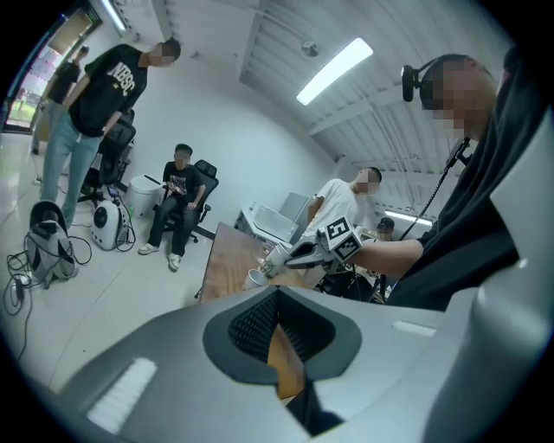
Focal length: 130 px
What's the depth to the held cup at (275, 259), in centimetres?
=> 34.4 centimetres.
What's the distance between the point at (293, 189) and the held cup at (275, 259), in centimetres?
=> 229.6 centimetres.
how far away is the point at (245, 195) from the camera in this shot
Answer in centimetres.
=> 223.9 centimetres.
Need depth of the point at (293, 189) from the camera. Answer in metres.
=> 2.503 metres.
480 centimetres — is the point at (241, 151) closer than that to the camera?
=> Yes.
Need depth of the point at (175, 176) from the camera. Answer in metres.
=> 1.271 metres.
